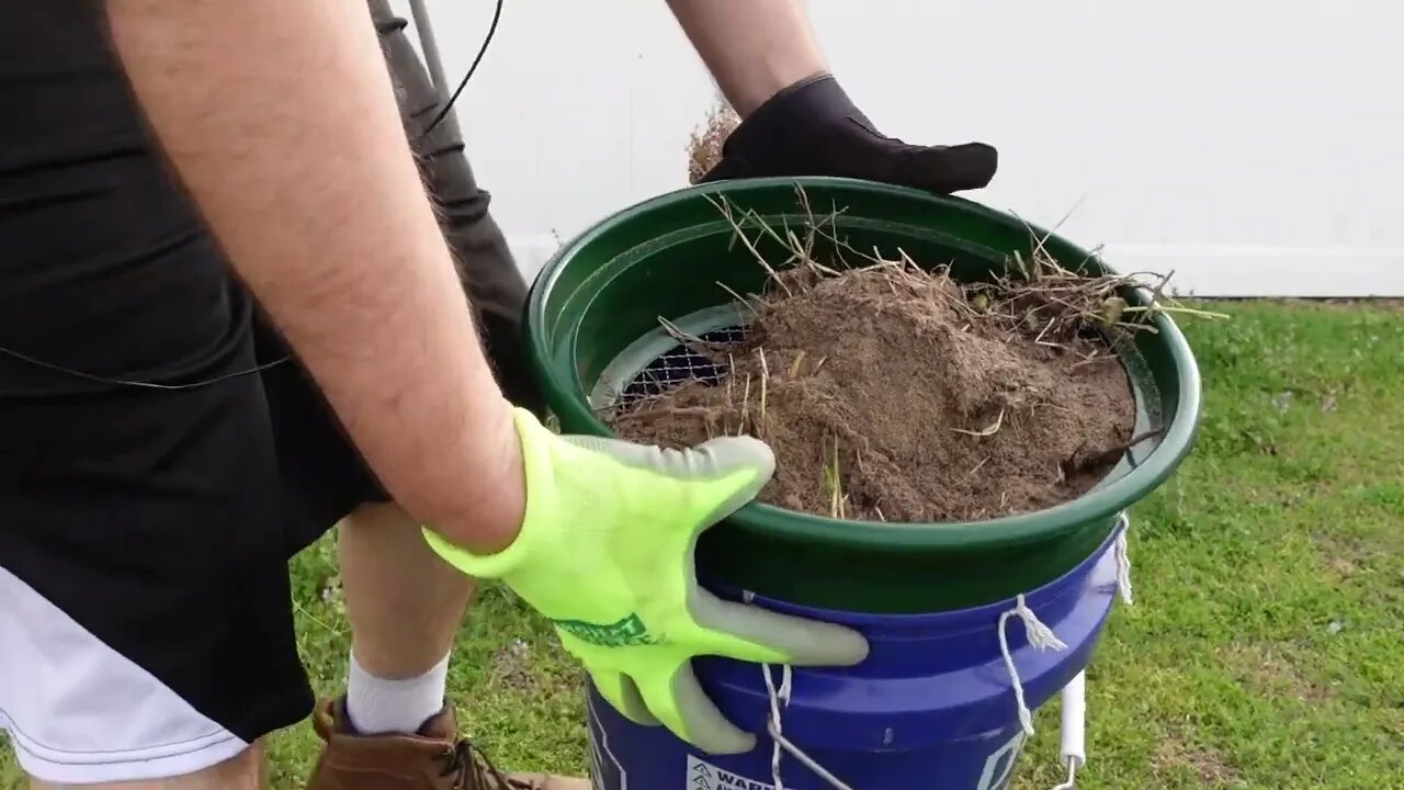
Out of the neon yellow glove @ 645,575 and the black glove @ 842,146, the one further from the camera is the black glove.
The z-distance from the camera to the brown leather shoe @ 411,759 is 54.1 inches.
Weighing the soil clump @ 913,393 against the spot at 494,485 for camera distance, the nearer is the spot at 494,485.
